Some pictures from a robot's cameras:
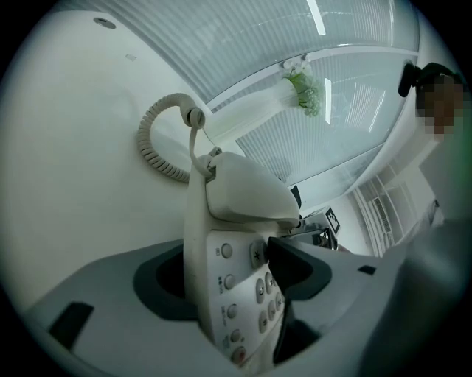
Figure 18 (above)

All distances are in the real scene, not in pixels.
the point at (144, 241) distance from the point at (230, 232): 8.4cm.
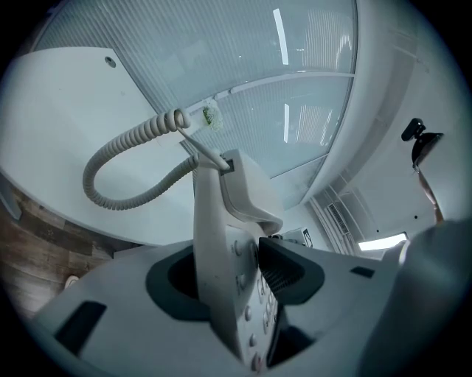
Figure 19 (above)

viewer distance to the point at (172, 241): 28.2cm.
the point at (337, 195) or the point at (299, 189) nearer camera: The point at (299, 189).
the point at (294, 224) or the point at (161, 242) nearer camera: The point at (161, 242).
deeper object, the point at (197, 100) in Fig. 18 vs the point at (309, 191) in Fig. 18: The point at (309, 191) in Fig. 18.
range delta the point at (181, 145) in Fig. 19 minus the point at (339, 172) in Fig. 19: -149.4cm.
